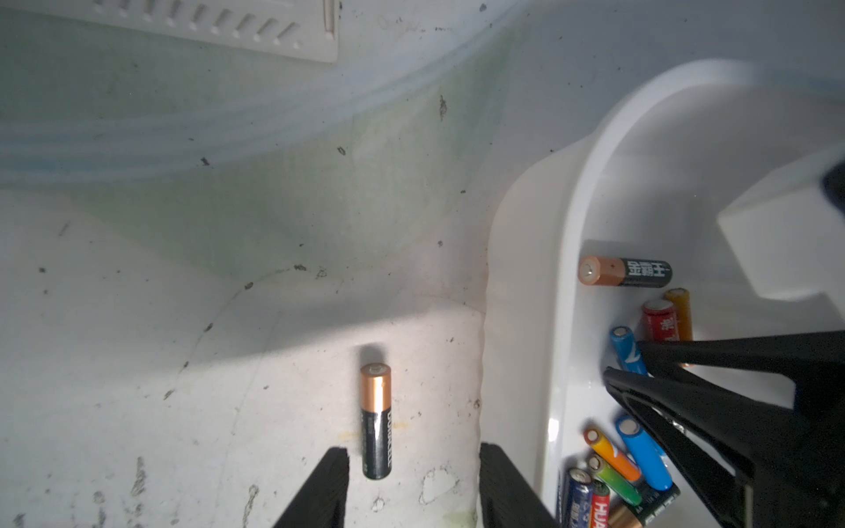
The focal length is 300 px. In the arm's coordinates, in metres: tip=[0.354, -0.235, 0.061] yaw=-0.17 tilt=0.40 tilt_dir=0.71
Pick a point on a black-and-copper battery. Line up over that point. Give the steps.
Black-and-copper battery: at (376, 427)
Where the gripper would land: (392, 390)
Gap right in the picture ~ -0.007 m
Gap up in the picture ~ -0.015 m
Picture right, in the arm's axes = (cos(yaw), sin(yaw)) = (cos(-0.17), sin(-0.17)) = (0.986, -0.169)
Picture up, in the arm's axes = (-sin(yaw), cos(yaw)) = (0.169, 0.986)
Move = gap right * picture right + gap up * picture up = -0.007 * (0.986, -0.169) + (-0.015) * (0.169, 0.986) = (-0.009, -0.014) m
New position = tip + move = (0.354, -0.235) + (-0.009, -0.014) = (0.345, -0.249) m
Length of the move = sqrt((-0.009)**2 + (-0.014)**2) = 0.017 m
Lined up already (within 0.02 m)? 0.017 < 0.02, so yes
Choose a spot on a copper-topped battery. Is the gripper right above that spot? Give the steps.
Copper-topped battery: at (376, 371)
Where the gripper would land: (392, 390)
Gap right in the picture ~ -0.005 m
Gap up in the picture ~ 0.007 m
Picture right, in the arm's axes = (cos(yaw), sin(yaw)) = (cos(-0.17), sin(-0.17)) = (0.986, -0.169)
Picture up, in the arm's axes = (-sin(yaw), cos(yaw)) = (0.169, 0.986)
Move = gap right * picture right + gap up * picture up = -0.005 * (0.986, -0.169) + 0.007 * (0.169, 0.986) = (-0.004, 0.008) m
New position = tip + move = (0.354, -0.235) + (-0.004, 0.008) = (0.350, -0.227) m
Length of the move = sqrt((-0.004)**2 + 0.008**2) = 0.009 m
Lined up (within 0.02 m)? 0.009 < 0.02, so yes
